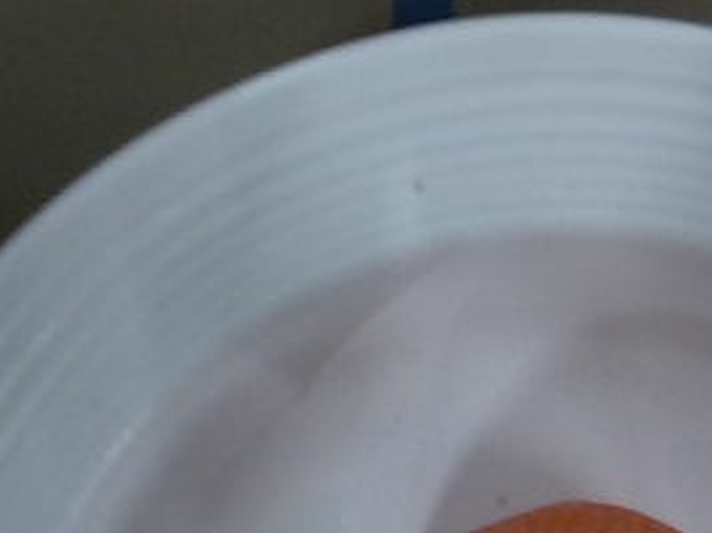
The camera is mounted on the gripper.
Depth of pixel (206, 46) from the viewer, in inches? 7.6
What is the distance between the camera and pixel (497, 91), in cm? 16.6
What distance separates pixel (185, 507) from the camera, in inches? 7.5
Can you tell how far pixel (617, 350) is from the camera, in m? 0.192
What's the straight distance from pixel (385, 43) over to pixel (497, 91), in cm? 1.7
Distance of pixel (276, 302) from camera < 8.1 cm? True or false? False
